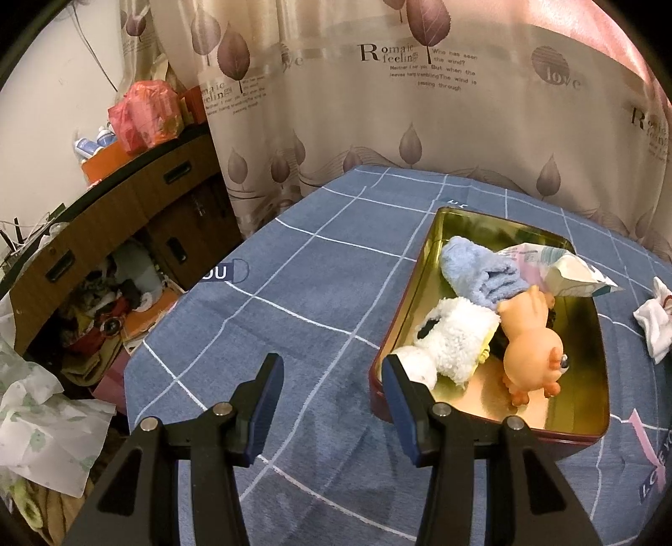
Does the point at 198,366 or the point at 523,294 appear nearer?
the point at 523,294

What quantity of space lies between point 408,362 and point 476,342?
0.051 meters

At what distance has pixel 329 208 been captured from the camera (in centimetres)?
39.4

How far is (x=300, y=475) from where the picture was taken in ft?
0.451

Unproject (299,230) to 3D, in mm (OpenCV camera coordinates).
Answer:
(-45, -83, 356)

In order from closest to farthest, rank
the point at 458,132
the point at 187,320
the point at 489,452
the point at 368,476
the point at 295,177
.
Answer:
the point at 489,452 < the point at 368,476 < the point at 187,320 < the point at 458,132 < the point at 295,177

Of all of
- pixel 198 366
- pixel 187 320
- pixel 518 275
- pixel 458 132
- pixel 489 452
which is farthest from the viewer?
pixel 458 132

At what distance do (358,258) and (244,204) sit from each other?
0.449 m

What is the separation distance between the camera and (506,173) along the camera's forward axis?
0.368m

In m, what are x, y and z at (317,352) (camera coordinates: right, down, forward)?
(-0.011, 0.052, 0.212)

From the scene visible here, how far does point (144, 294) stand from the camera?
75.3 centimetres

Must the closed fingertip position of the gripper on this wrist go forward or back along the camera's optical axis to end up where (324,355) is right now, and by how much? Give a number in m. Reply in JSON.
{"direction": "forward", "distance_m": 0.078}

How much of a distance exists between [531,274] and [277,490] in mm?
237

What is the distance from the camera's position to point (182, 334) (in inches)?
9.58

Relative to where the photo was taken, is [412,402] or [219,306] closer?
[412,402]

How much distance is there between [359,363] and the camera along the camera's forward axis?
0.651 feet

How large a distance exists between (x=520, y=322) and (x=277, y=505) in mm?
207

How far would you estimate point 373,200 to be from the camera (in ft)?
1.329

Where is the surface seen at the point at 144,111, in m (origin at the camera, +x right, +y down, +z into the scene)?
(-0.512, -0.488, 0.435)

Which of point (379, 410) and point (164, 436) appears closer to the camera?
point (164, 436)

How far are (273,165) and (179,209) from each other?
31.0cm

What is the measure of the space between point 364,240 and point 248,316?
17.2 centimetres

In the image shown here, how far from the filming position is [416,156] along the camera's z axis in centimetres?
45.5

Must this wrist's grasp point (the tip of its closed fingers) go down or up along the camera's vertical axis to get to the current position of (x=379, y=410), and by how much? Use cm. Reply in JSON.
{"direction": "down", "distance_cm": 4.5}

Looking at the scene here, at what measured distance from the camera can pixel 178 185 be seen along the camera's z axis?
1.960 ft

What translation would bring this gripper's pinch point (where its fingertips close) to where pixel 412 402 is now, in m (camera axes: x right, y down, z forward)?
(0.028, 0.003, -0.052)

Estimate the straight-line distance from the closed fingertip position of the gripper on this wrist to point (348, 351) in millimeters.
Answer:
80
